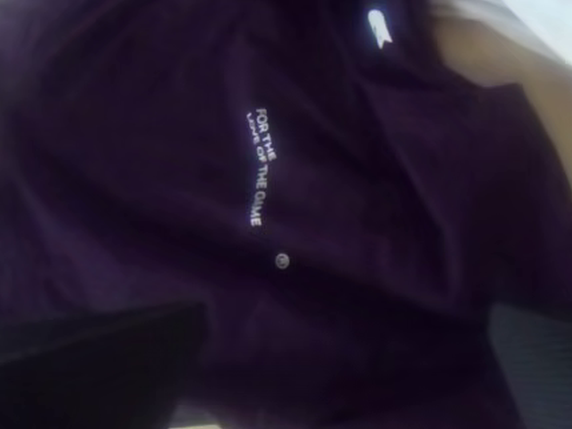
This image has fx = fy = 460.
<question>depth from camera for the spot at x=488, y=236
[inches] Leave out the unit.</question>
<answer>9.0</answer>
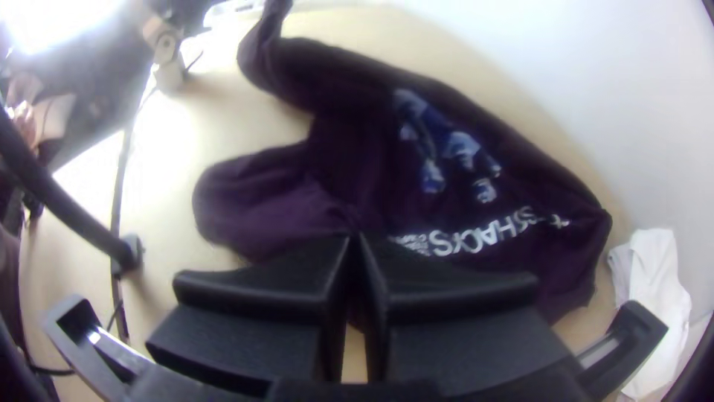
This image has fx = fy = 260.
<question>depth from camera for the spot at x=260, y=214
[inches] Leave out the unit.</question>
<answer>7.9</answer>
